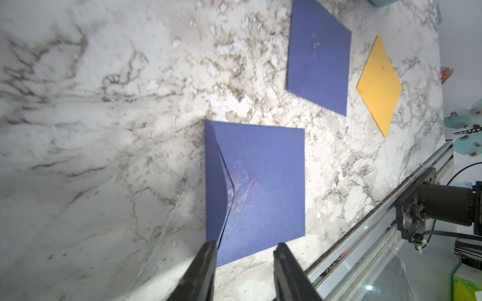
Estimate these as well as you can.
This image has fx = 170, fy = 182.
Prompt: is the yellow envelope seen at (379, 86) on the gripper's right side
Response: Yep.

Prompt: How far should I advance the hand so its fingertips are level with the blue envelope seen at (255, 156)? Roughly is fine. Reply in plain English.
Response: I'd say 7 cm.

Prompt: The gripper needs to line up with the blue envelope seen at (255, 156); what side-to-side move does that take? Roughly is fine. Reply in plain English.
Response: About 1 cm to the right, I think.

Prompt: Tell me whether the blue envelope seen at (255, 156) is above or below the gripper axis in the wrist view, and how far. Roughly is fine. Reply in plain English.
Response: 2 cm up.

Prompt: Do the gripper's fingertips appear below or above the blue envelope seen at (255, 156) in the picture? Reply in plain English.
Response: In the picture, the gripper's fingertips are below the blue envelope seen at (255, 156).

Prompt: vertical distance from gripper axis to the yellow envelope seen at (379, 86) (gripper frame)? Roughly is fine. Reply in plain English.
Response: Jog 6 cm up.

